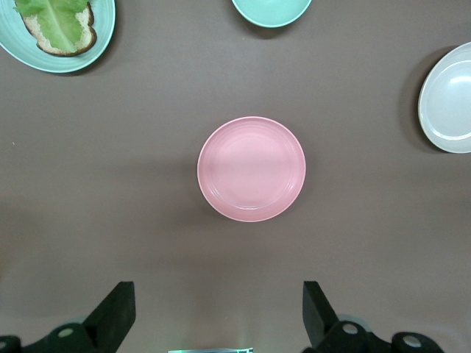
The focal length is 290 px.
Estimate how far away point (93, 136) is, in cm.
50.8
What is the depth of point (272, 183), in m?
0.550
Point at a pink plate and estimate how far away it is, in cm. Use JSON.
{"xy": [251, 162], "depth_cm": 53.8}
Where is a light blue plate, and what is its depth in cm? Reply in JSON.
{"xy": [17, 40], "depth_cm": 44.7}
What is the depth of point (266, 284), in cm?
61.2
